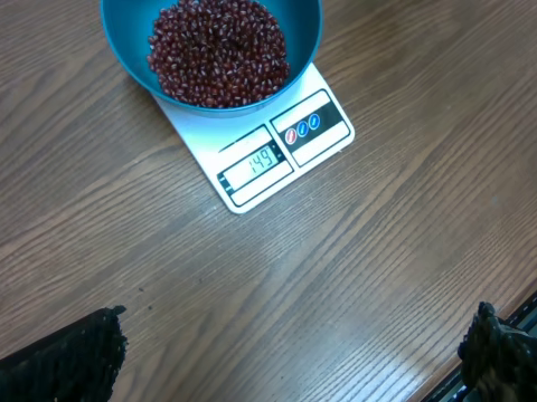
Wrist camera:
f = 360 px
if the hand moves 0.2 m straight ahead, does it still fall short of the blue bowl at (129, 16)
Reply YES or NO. YES
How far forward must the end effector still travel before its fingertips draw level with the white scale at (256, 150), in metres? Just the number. 0.272
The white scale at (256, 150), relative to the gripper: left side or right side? left
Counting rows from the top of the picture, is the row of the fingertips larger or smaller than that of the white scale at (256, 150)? larger
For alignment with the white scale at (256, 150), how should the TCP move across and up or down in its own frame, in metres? left 0.043, then down 0.039
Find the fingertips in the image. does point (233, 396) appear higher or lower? lower
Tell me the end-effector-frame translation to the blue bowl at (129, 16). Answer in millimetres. left 141, then up 79, then forward 263
